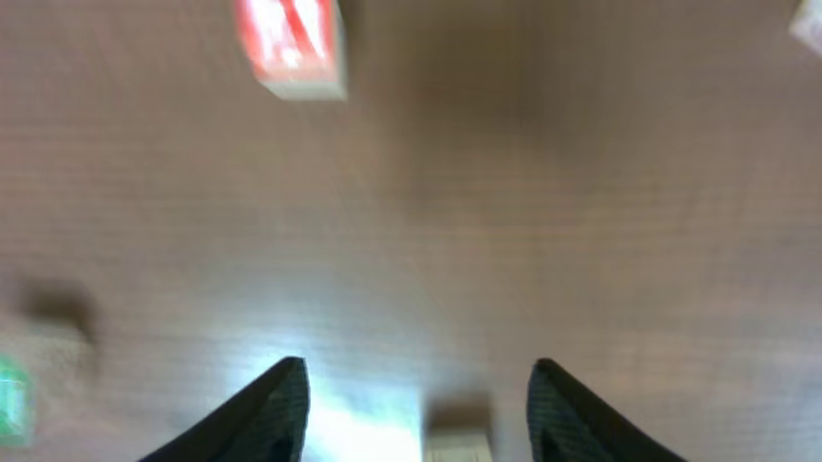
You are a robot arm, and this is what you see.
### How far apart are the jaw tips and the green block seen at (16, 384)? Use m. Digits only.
0.156

